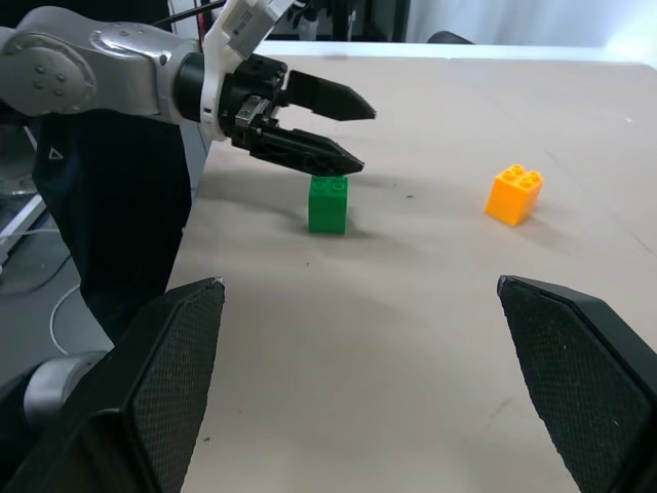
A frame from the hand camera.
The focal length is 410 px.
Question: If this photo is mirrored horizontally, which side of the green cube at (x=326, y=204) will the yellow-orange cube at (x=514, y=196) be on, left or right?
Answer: left

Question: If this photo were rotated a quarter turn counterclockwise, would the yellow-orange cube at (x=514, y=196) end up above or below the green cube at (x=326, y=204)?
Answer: above

